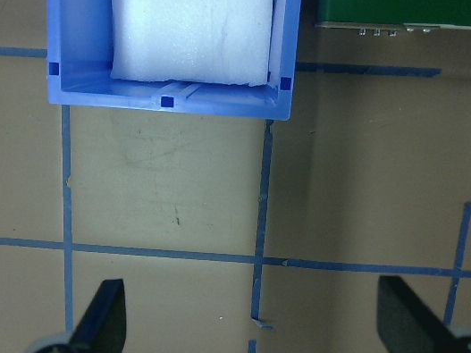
Q1. How much more must the gripper move forward for its fingers to be level with the blue bin @ column 79, row 15, in mm?
A1. approx. 224 mm

Q2. Which way must you shift to be aligned with the blue bin @ column 79, row 15: left or right?
A2. left

Q3. What is the vertical displacement of the blue bin @ column 79, row 15 from the gripper axis in the gripper frame, in mm?
A3. 143 mm up

